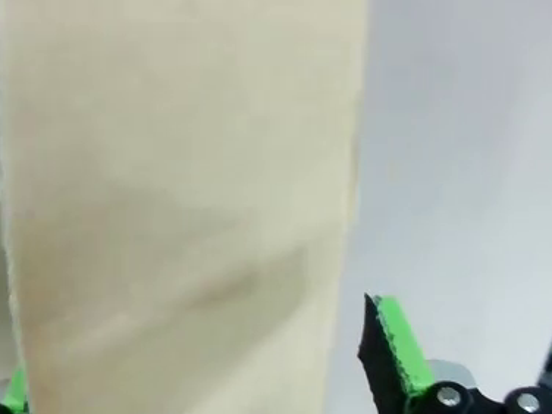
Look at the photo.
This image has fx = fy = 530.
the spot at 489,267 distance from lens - 0.451 metres.
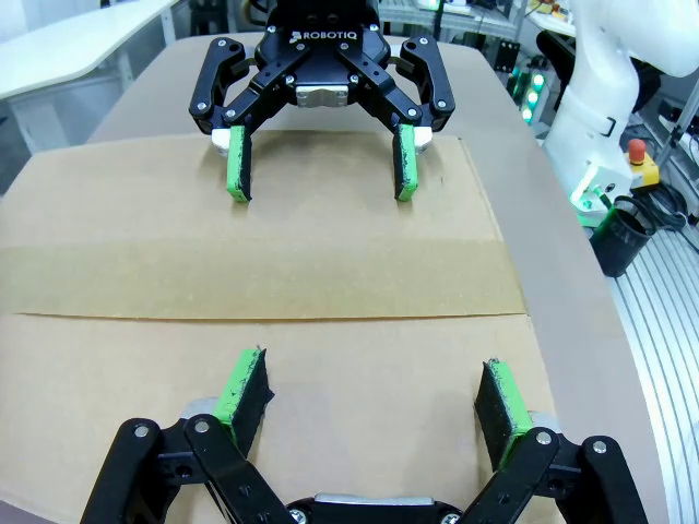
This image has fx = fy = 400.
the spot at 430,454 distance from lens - 0.131 metres.
